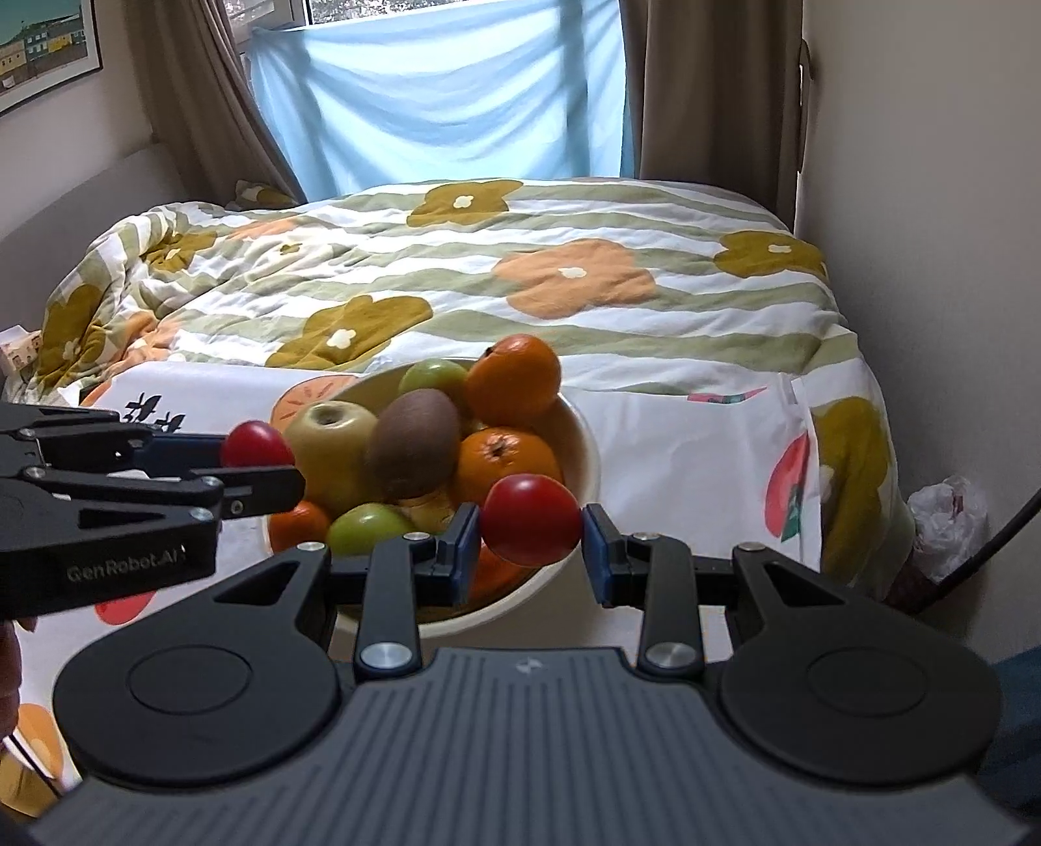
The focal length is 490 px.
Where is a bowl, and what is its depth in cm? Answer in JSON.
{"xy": [561, 427], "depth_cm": 28.1}
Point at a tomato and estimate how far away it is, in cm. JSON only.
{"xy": [529, 515], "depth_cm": 13.3}
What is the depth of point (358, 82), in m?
1.304
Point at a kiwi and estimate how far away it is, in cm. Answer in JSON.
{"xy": [414, 444], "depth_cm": 23.2}
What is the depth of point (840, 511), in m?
0.456
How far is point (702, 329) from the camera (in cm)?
69.1
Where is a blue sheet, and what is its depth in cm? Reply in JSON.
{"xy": [475, 89], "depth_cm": 130.6}
